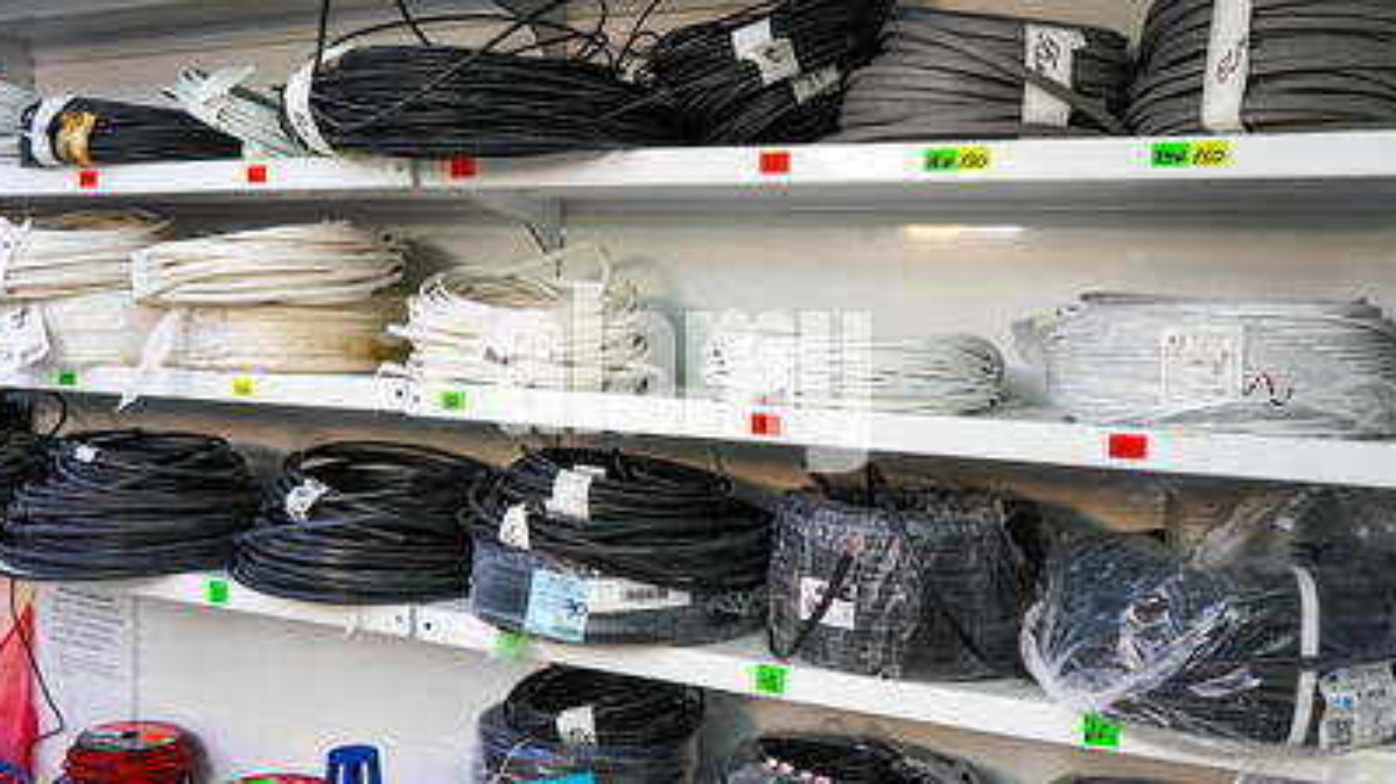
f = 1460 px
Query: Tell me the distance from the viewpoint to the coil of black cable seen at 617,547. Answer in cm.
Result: 155.0 cm
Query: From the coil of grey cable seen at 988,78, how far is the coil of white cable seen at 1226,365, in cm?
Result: 35.4 cm
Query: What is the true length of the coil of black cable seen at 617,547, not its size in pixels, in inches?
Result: 12.9 in
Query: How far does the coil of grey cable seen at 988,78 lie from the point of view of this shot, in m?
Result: 1.405 m
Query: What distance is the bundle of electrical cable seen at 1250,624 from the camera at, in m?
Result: 1.302 m
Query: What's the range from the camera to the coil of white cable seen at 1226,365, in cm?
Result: 131.3 cm
